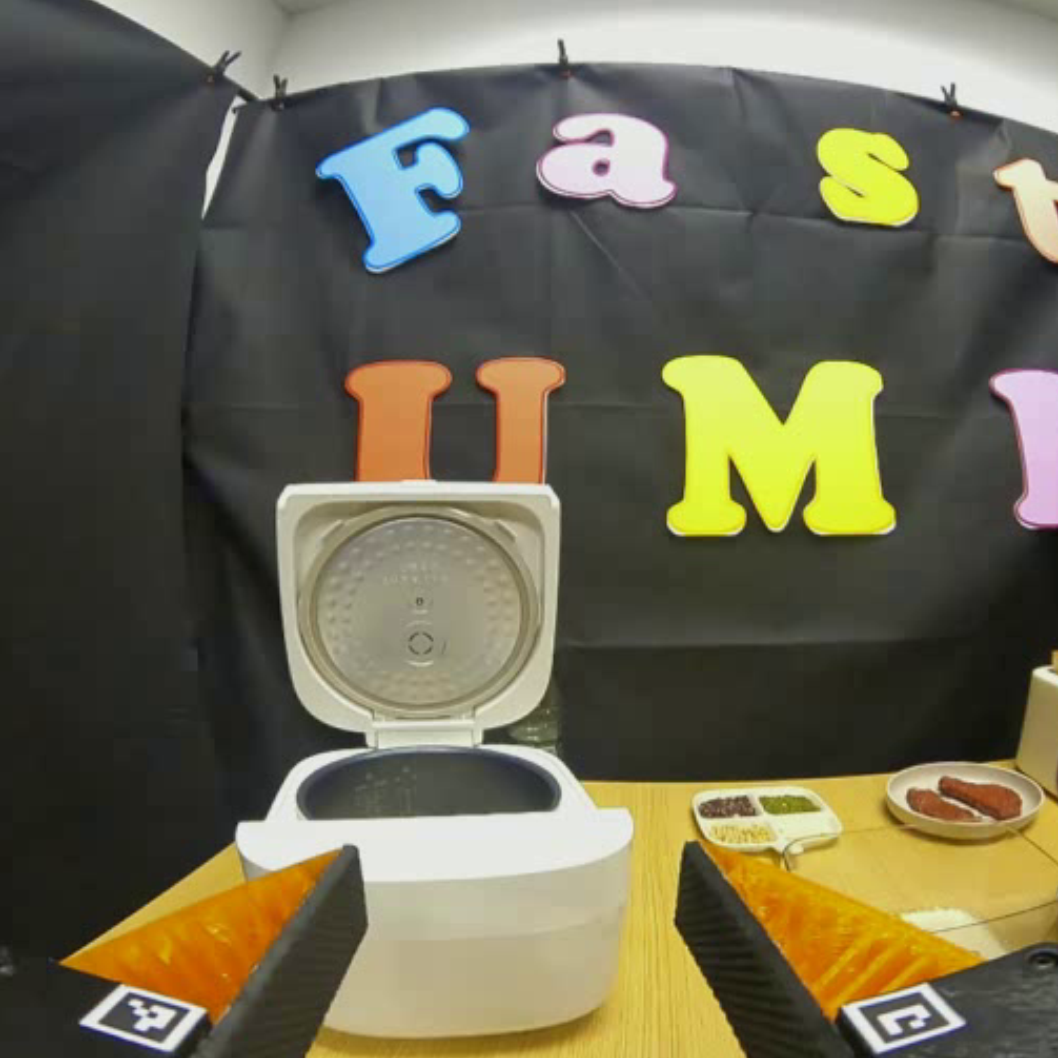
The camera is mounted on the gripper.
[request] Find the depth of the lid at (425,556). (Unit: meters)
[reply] ~0.521m
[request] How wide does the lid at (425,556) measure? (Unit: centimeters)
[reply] ~22.4cm
